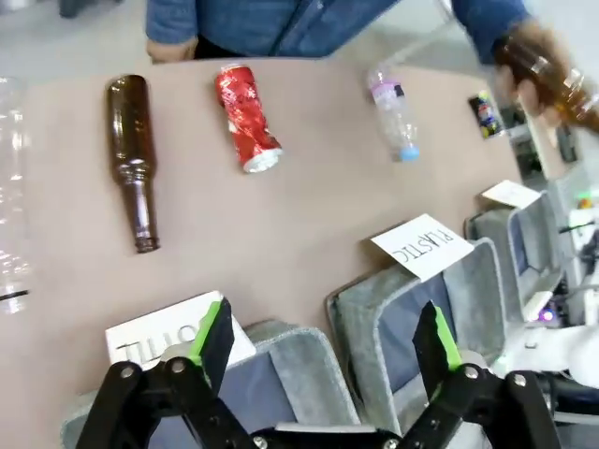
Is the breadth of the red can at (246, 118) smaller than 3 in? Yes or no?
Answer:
yes
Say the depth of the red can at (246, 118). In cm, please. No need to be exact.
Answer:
39 cm
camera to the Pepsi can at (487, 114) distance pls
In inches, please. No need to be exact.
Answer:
29 in
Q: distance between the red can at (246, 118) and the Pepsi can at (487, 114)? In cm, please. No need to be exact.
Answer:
66 cm
